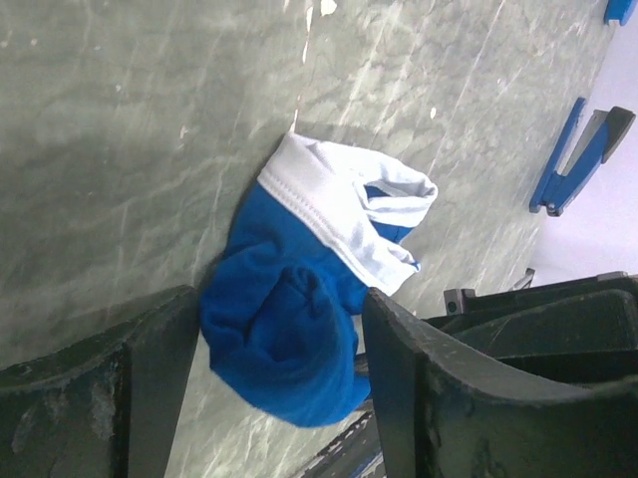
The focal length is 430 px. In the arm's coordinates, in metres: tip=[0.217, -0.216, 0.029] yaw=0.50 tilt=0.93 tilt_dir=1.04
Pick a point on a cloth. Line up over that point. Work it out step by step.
Cloth: at (336, 203)
Spot straight below the gripper: (274, 291)
Gap right in the picture ≈ 0.031 m
Gap up in the picture ≈ 0.024 m
Picture right, in the arm's axes = (cos(yaw), sin(yaw)) = (cos(0.50), sin(0.50)) = (0.878, 0.479)
Picture up, in the arm's axes = (-sin(yaw), cos(yaw)) = (-0.479, 0.878)
Move = gap right × picture right + gap up × picture up = 0.031 × (0.878, 0.479) + 0.024 × (-0.479, 0.878) = (0.016, 0.036) m
New position = tip + move = (0.217, -0.216) + (0.016, 0.036) = (0.233, -0.180) m
Distance to move = √(0.016² + 0.036²) = 0.039 m
Already lined up (within 0.02 m)? 0.039 ≥ 0.02, so no
